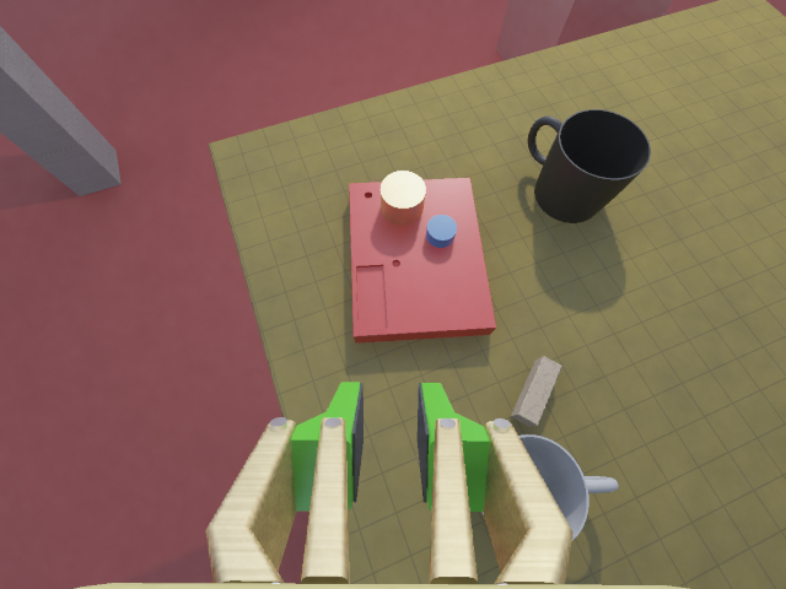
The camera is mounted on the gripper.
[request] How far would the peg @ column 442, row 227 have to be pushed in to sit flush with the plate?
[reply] around 0.7 inches
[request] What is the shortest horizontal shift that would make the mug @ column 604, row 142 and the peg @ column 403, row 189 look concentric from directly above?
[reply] around 8.7 inches
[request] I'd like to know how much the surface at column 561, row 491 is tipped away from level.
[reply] around 88 deg
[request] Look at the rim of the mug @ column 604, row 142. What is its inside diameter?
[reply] around 3.7 inches
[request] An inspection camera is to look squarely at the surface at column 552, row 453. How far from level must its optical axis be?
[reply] around 1 deg
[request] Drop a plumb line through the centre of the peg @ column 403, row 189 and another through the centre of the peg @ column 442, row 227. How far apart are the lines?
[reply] around 2.3 inches
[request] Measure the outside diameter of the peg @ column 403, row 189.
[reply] around 2.0 inches
